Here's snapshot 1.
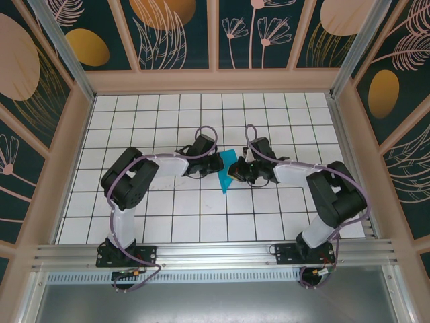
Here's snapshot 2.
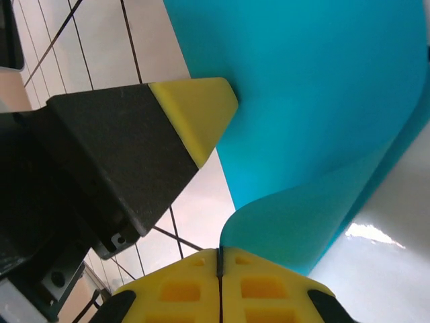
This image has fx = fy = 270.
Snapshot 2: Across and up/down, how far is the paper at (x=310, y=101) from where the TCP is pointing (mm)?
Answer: right by 33; up by 50
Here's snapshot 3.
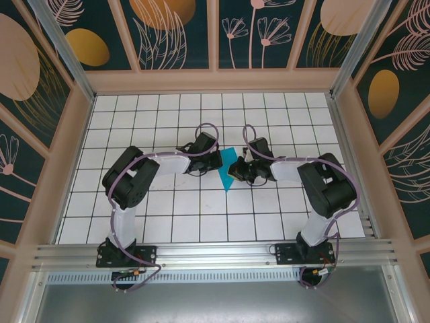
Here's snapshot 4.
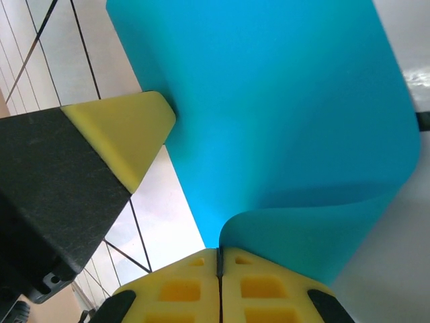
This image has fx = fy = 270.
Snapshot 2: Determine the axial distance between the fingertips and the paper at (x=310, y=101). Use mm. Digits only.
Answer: 29
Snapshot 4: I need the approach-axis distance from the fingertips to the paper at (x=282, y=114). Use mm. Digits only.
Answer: 6
